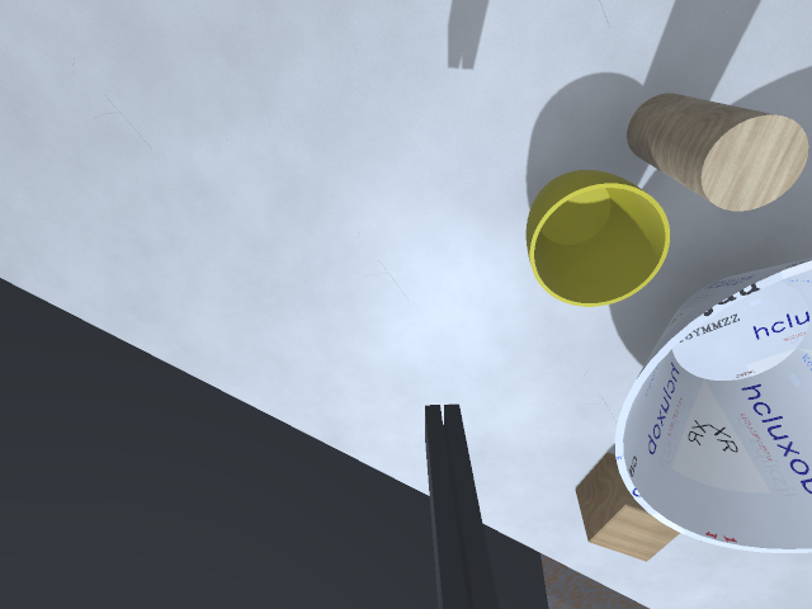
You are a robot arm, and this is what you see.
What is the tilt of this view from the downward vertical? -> around 30°
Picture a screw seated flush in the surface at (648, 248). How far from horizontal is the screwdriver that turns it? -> around 2°
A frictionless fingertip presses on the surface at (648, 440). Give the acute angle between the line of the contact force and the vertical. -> around 58°
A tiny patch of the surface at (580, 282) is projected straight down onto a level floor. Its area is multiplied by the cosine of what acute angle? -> around 85°
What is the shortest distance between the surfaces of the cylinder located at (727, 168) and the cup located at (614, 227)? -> around 10mm
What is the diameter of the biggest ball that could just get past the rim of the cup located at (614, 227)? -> around 52mm
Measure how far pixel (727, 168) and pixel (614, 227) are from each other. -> around 82mm
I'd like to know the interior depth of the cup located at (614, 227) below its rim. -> around 51mm
